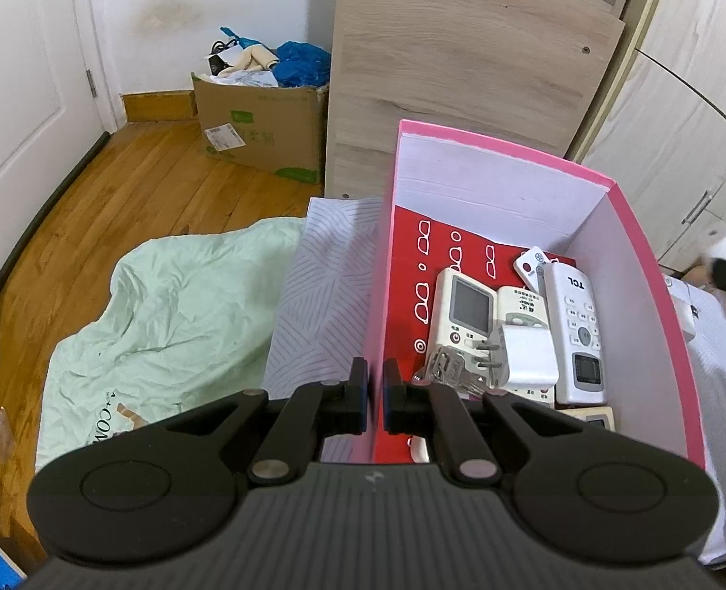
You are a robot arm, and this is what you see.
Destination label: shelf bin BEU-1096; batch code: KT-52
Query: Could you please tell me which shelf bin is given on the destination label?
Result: BEU-1096
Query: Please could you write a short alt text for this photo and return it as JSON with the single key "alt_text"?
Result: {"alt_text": "A black gripper in front of an open pink-edged box of remote controls, in a room with a wooden floor"}
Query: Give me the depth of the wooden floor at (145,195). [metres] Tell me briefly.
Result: 0.80 m or so.
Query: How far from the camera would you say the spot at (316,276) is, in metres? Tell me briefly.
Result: The depth is 0.29 m.
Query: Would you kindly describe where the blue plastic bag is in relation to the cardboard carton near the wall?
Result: The blue plastic bag is on top of the other items in the open cardboard carton.
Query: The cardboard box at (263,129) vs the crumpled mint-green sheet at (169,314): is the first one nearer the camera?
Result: No
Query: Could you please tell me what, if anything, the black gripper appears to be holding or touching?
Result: The pink-edged box's wall
